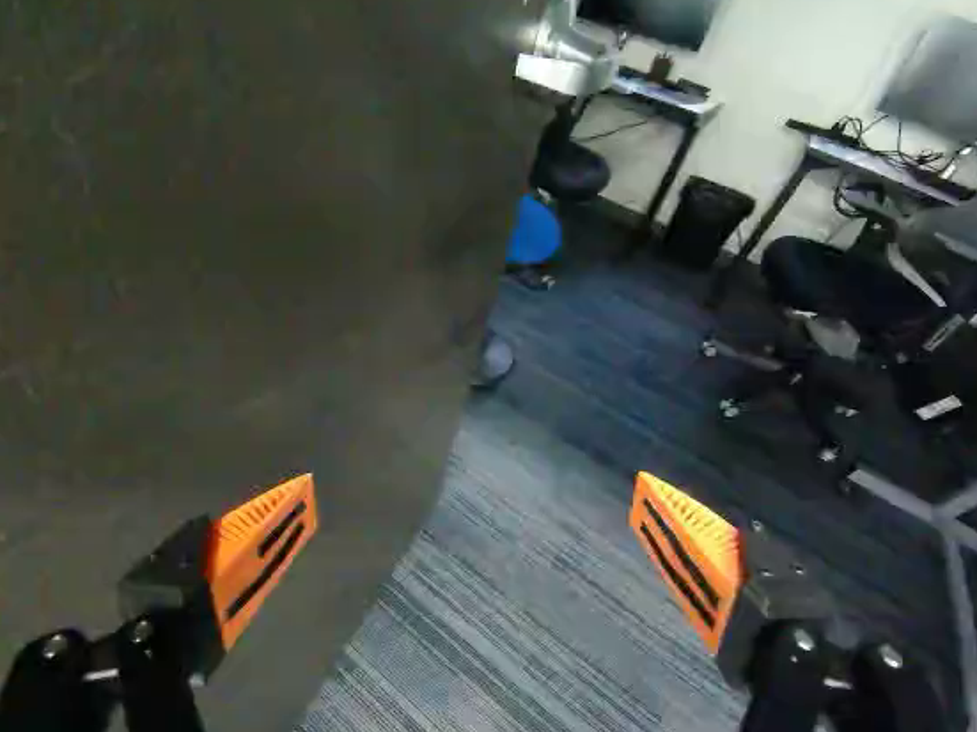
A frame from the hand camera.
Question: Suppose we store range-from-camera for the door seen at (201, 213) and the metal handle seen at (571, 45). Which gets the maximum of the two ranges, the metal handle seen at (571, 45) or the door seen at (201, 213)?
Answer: the metal handle

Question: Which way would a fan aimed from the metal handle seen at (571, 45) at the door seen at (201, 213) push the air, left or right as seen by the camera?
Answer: left

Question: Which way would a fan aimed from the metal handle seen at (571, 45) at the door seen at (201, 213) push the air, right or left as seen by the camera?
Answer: left

